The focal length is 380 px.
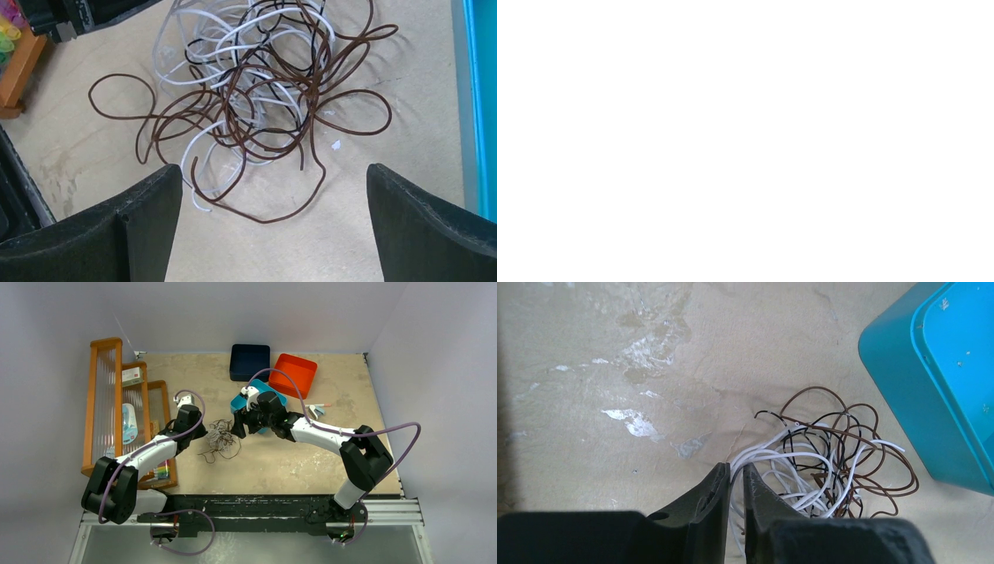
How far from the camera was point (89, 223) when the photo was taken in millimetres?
91

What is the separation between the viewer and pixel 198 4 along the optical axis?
295 millimetres

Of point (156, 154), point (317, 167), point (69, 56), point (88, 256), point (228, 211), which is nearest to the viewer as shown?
point (88, 256)

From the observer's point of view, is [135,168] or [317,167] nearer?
[317,167]

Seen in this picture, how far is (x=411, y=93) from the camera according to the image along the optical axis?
0.740 ft

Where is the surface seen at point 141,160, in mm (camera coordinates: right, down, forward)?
(-85, 15, 314)

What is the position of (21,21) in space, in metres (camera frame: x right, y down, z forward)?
(-0.194, -0.102, 0.338)

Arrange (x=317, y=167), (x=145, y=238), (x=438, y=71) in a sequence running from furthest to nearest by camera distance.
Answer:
(x=317, y=167) → (x=438, y=71) → (x=145, y=238)

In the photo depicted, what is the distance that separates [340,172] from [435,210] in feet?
0.500

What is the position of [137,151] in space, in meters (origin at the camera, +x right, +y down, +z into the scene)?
(-0.089, 0.008, 0.316)

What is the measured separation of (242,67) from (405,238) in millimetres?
187

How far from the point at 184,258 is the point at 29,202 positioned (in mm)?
173

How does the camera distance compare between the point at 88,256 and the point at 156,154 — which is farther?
the point at 156,154

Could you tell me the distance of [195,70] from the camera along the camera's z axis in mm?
294

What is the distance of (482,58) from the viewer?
0.679ft

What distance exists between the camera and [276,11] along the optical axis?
10.11 inches

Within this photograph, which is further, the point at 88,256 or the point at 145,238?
the point at 145,238

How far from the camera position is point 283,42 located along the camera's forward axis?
263mm

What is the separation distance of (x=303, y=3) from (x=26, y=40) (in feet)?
0.797

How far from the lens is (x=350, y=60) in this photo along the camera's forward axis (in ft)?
0.795

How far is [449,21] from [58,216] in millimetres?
346

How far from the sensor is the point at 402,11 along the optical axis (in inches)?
9.02

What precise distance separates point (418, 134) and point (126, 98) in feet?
0.745
